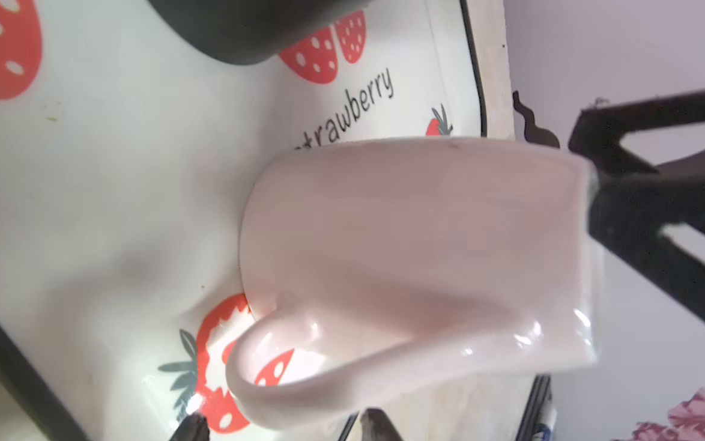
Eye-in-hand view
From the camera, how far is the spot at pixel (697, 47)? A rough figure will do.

49 cm

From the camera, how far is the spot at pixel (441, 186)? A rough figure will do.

12 cm

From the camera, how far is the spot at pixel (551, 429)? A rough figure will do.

58 cm

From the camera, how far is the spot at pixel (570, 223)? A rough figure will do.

11 cm

